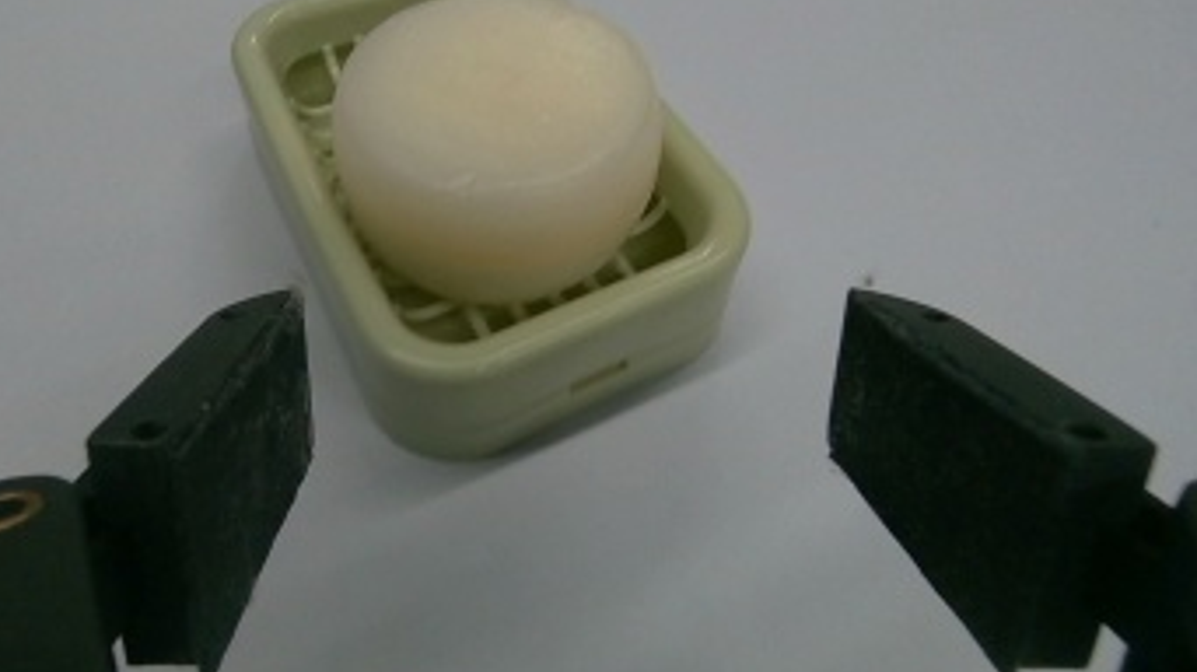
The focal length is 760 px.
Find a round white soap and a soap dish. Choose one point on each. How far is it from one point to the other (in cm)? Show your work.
Round white soap: pixel (498, 99), depth ≈ 14.3 cm
Soap dish: pixel (470, 372), depth ≈ 13.6 cm
Gap in the image plane ≈ 5.1 cm
Depth gap = 14.3 − 13.6 = 0.7 cm
Distance = √(gap in the image plane² + depth gap²) = √(5.1² + 0.7²) = 5.1 cm
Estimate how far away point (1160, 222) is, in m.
0.198
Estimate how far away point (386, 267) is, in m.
0.155
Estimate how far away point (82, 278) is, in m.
0.183
